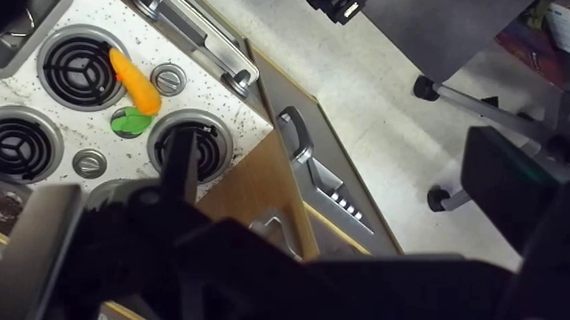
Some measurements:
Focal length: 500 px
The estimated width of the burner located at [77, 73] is 11 cm.
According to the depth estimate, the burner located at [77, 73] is 71 cm from the camera.
